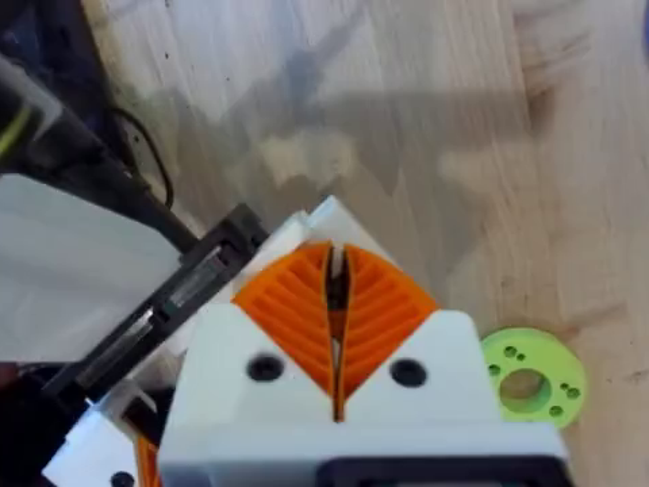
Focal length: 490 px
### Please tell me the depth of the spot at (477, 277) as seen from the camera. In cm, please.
Approx. 37.4 centimetres.

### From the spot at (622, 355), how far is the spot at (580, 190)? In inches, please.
Approx. 5.3 inches.

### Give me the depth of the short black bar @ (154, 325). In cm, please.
Approx. 19.3 centimetres.

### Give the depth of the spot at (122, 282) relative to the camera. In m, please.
Approx. 0.175 metres.

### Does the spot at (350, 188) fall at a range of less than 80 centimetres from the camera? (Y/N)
Y.

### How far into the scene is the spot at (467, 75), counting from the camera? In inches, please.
Approx. 13.3 inches.

